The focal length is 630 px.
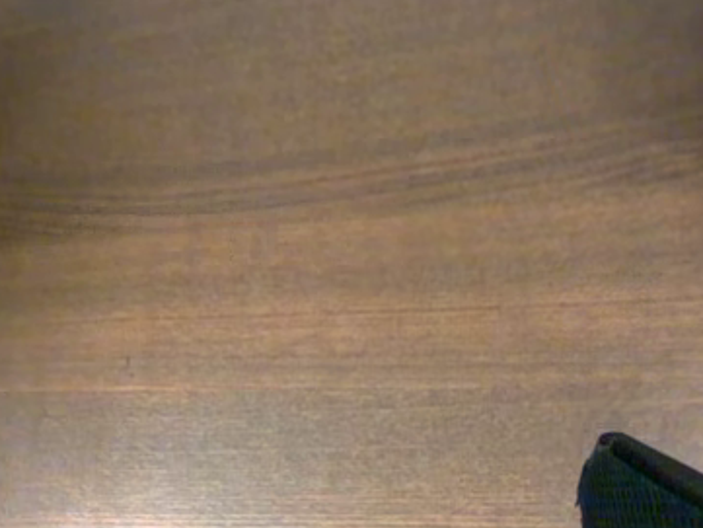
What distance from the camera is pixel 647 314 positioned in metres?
0.323

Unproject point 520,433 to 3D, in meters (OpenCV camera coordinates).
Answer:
(0.082, 0.083, 0.320)

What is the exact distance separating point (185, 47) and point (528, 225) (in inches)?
9.92

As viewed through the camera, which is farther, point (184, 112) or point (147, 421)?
point (184, 112)

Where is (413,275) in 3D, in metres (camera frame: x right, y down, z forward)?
(0.033, 0.006, 0.349)

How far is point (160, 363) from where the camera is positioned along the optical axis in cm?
36.6

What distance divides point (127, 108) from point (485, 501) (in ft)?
1.065

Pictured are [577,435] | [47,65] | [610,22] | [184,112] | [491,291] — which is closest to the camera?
[577,435]

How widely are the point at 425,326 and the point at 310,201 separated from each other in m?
0.098

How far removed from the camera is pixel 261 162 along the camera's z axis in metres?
0.384

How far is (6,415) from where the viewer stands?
14.84 inches

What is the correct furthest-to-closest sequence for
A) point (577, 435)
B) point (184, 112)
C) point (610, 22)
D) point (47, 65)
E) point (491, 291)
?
1. point (47, 65)
2. point (184, 112)
3. point (610, 22)
4. point (491, 291)
5. point (577, 435)

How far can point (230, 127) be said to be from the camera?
0.395 meters

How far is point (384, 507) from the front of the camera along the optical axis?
32.3 cm

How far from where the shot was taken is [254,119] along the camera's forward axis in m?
0.393

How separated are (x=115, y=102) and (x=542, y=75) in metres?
0.274

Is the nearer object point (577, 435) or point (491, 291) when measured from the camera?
point (577, 435)

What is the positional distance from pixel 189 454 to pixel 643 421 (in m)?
0.232

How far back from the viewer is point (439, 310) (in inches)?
13.47

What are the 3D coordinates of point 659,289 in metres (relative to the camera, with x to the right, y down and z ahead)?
(0.149, 0.012, 0.325)

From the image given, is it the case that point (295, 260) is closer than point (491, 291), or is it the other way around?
point (491, 291)

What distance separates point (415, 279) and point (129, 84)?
240mm

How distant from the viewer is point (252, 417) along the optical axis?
0.347m
